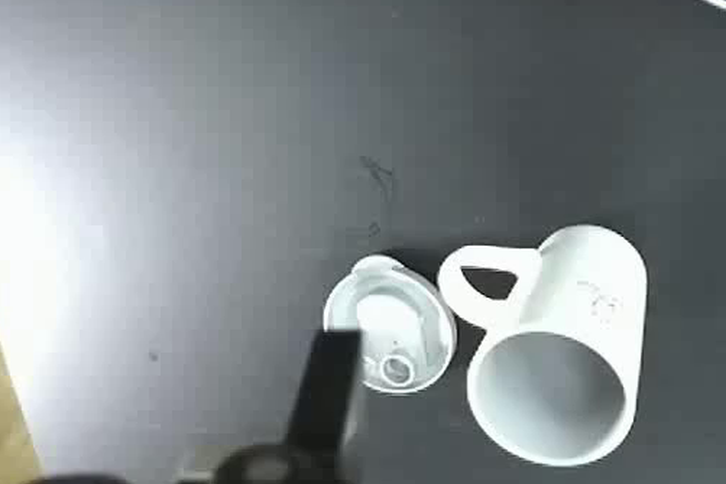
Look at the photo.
**Question:** Looking at the picture, what's the actual width of the white mug at (556, 366)?
**Answer:** 8.9 centimetres.

**Question:** Please tell me the depth of the white mug at (556, 366) as seen from the camera.
**Answer:** 58.5 centimetres.

